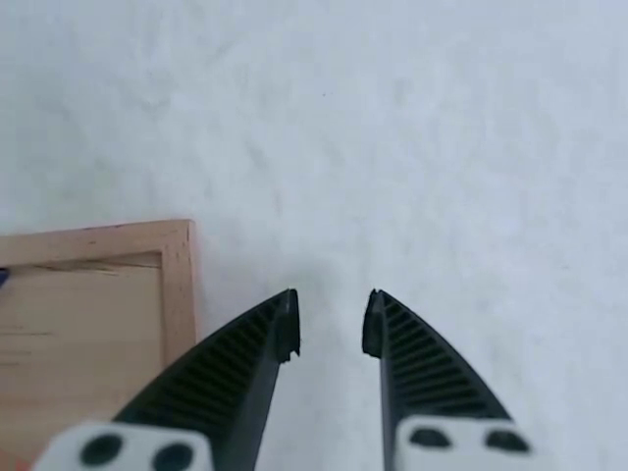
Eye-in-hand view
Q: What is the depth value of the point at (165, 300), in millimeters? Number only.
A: 144
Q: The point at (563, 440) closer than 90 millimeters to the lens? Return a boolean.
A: False
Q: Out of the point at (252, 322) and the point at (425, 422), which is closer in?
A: point at (425, 422)
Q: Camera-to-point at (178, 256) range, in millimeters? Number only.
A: 143
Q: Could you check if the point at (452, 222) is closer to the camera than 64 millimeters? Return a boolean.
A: False
